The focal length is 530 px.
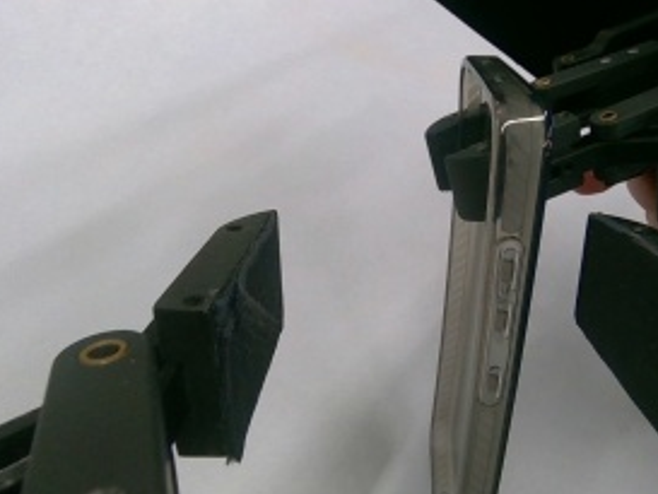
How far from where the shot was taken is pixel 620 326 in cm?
8.7

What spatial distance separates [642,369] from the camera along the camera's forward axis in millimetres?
81

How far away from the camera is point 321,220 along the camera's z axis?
308mm

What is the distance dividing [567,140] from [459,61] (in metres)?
0.319

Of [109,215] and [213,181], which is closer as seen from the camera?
[109,215]

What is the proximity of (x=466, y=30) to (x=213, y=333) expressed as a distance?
1.528ft

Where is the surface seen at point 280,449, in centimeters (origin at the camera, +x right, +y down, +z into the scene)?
(-2.1, 8.9, 23.4)

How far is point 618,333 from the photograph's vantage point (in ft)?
0.288

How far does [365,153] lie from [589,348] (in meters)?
0.190

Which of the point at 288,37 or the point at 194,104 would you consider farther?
the point at 288,37

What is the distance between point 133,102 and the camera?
0.315 meters

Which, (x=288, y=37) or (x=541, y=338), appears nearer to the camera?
(x=541, y=338)

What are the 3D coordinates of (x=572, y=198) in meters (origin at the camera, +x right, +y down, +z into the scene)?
(0.185, -0.037, 0.382)

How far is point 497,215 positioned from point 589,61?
0.115m

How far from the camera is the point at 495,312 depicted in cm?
10.9

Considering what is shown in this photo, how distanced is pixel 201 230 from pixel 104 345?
0.209 metres

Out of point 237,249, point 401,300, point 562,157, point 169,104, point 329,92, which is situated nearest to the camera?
point 237,249

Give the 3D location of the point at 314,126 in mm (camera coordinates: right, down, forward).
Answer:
(-9, -80, 347)

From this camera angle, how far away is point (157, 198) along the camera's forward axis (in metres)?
0.285

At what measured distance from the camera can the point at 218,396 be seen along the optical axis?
0.078 meters

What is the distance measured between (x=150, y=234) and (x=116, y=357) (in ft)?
0.684

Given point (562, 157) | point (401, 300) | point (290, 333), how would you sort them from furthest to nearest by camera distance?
point (401, 300) > point (290, 333) > point (562, 157)

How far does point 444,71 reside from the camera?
1.392 ft
